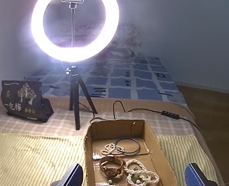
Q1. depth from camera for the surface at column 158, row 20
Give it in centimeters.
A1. 151.7 centimeters.

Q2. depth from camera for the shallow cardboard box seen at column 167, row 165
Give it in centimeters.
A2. 30.3 centimeters.

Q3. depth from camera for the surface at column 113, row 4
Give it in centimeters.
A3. 38.8 centimeters.

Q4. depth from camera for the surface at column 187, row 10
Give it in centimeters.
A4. 141.3 centimeters.

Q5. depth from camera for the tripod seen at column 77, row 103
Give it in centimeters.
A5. 51.2 centimeters.

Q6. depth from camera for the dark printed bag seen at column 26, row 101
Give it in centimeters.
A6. 52.2 centimeters.

